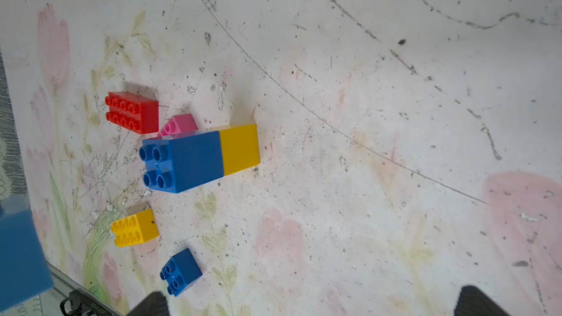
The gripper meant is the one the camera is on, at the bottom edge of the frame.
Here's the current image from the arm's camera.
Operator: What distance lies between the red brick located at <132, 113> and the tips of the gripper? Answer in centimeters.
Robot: Looks like 28.2 cm.
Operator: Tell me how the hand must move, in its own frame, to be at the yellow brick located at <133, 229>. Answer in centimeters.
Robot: Move 20.2 cm to the left, 15.4 cm down and 19.9 cm forward.
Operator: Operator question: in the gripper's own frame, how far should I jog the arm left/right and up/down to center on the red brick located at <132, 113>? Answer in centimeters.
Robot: Aligning the claw with the red brick located at <132, 113> in the end effector's frame takes 18.0 cm to the left and 2.8 cm down.
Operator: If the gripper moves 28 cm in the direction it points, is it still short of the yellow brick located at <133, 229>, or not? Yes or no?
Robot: no
